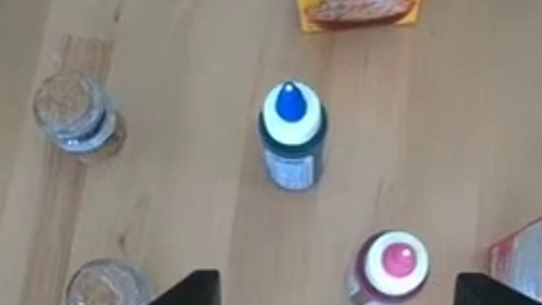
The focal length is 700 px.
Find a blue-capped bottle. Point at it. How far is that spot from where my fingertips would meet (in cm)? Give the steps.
Where the fingertips would meet: pixel (346, 303), depth ≈ 10.9 cm
Blue-capped bottle: pixel (291, 136), depth ≈ 33.0 cm
Forward = object depth - fingertip depth = 33.0 - 10.9 = 22.1 cm
Right of the fingertips ≈ -0.4 cm
Down from the fingertips ≈ -4.1 cm
Total distance = √(forward² + right² + down²) = √(22.1² + (-0.4)² + (-4.1)²) = 22.5 cm
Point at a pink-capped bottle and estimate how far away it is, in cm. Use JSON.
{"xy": [394, 269], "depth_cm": 30.6}
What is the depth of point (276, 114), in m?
0.327
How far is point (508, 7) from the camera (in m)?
0.439
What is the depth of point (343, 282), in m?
0.402
